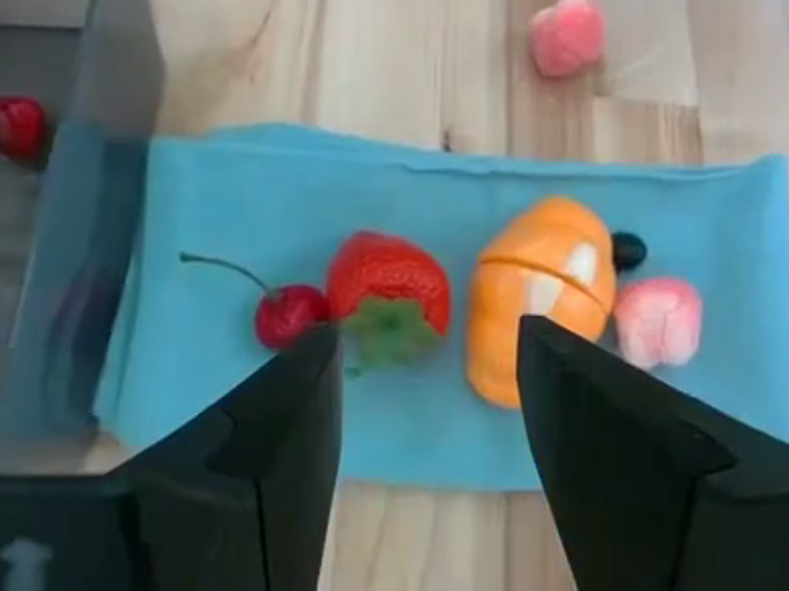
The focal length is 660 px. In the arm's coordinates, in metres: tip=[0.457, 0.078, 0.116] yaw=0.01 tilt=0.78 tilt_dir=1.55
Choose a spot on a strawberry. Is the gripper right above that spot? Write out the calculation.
Strawberry: pixel (387, 284)
Going straight down, the gripper lands at: (390, 436)
Offset right in the image ≈ -0.002 m
Offset up in the image ≈ 0.039 m
Image right, in the arm's axes = (cos(yaw), sin(yaw)) = (cos(0.01), sin(0.01)) = (1.000, 0.010)
Image up, in the arm's axes = (-sin(yaw), cos(yaw)) = (-0.010, 1.000)
Move = offset right · image right + offset up · image up = -0.002 · (1.000, 0.010) + 0.039 · (-0.010, 1.000) = (-0.002, 0.039) m
New position = tip + move = (0.457, 0.078) + (-0.002, 0.039) = (0.455, 0.117) m
Distance to move = √((-0.002)² + 0.039²) = 0.039 m
Lined up (within 0.02 m)? 0.039 ≥ 0.02, so no
